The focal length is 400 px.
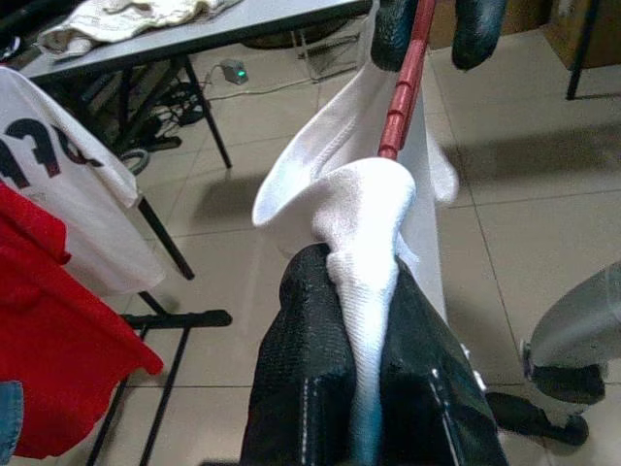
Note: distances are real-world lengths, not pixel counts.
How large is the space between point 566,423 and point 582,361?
31.8 centimetres

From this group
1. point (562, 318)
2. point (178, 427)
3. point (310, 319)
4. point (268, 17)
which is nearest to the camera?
point (310, 319)

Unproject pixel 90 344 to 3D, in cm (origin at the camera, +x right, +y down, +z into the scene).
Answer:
(-43.9, 21.2, 76.8)

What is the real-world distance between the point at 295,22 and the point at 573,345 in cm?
63.2

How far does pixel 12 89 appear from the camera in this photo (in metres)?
0.629

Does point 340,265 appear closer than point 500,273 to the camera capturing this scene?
Yes

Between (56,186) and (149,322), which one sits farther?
(149,322)

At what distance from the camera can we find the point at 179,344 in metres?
1.096

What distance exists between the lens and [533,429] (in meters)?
0.757

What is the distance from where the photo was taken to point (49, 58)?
0.749 metres

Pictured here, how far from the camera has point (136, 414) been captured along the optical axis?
0.988 metres

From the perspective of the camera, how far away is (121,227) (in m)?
0.849

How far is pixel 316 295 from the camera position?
0.065 meters

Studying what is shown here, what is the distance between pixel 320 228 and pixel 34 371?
84.9 centimetres

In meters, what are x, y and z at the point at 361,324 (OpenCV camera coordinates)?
(0.008, 0.014, 0.062)

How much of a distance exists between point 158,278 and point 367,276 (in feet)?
3.149

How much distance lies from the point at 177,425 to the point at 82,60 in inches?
32.28

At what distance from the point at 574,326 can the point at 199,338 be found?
2.951 feet

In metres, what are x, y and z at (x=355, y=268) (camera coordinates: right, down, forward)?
(0.007, 0.005, 0.066)

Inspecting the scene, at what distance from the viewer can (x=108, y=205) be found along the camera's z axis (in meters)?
0.803

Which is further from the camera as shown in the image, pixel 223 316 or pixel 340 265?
pixel 223 316

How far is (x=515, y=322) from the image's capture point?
3.045ft

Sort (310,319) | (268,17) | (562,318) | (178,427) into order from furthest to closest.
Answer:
(178,427), (268,17), (562,318), (310,319)
